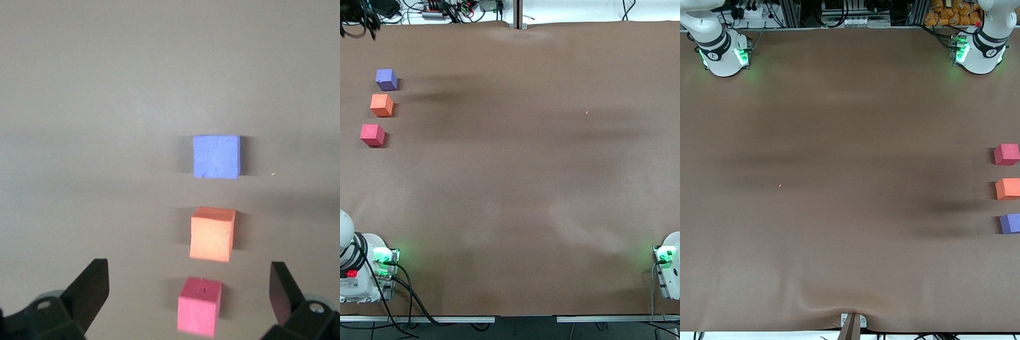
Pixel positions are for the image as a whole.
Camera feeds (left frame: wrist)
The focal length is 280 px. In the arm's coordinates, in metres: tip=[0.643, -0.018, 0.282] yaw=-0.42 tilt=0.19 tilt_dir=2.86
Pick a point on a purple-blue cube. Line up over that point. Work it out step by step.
Purple-blue cube: at (217, 158)
Going straight down, the gripper lands at: (232, 192)
Offset right in the picture ≈ -0.014 m
Offset up in the picture ≈ 0.057 m
Picture right, in the arm's axes = (cos(yaw), sin(yaw)) = (cos(-0.42), sin(-0.42)) = (0.913, -0.408)
Picture up, in the arm's axes = (-sin(yaw), cos(yaw)) = (0.408, 0.913)
Move = offset right × picture right + offset up × picture up = -0.014 × (0.913, -0.408) + 0.057 × (0.408, 0.913) = (0.010, 0.058) m
New position = tip + move = (0.643, -0.018) + (0.010, 0.058) = (0.653, 0.040) m
Length of the move = √(0.010² + 0.058²) = 0.059 m
Already lined up (within 0.02 m)? 0.059 ≥ 0.02, so no
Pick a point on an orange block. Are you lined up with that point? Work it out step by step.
Orange block: at (213, 234)
Going straight down, the gripper lands at: (232, 192)
Offset right in the picture ≈ -0.019 m
Offset up in the picture ≈ -0.043 m
Picture right, in the arm's axes = (cos(yaw), sin(yaw)) = (cos(-0.42), sin(-0.42)) = (0.913, -0.408)
Picture up, in the arm's axes = (-sin(yaw), cos(yaw)) = (0.408, 0.913)
Move = offset right × picture right + offset up × picture up = -0.019 × (0.913, -0.408) + (-0.043) × (0.408, 0.913) = (-0.035, -0.032) m
New position = tip + move = (0.643, -0.018) + (-0.035, -0.032) = (0.608, -0.050) m
Length of the move = √((-0.035)² + (-0.032)²) = 0.047 m
Lined up (within 0.02 m)? 0.047 ≥ 0.02, so no
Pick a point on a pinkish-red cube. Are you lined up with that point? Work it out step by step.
Pinkish-red cube: at (200, 314)
Going straight down, the gripper lands at: (232, 192)
Offset right in the picture ≈ -0.046 m
Offset up in the picture ≈ -0.181 m
Picture right, in the arm's axes = (cos(yaw), sin(yaw)) = (cos(-0.42), sin(-0.42)) = (0.913, -0.408)
Picture up, in the arm's axes = (-sin(yaw), cos(yaw)) = (0.408, 0.913)
Move = offset right × picture right + offset up × picture up = -0.046 × (0.913, -0.408) + (-0.181) × (0.408, 0.913) = (-0.116, -0.146) m
New position = tip + move = (0.643, -0.018) + (-0.116, -0.146) = (0.527, -0.164) m
Length of the move = √((-0.116)² + (-0.146)²) = 0.186 m
Lined up (within 0.02 m)? 0.186 ≥ 0.02, so no
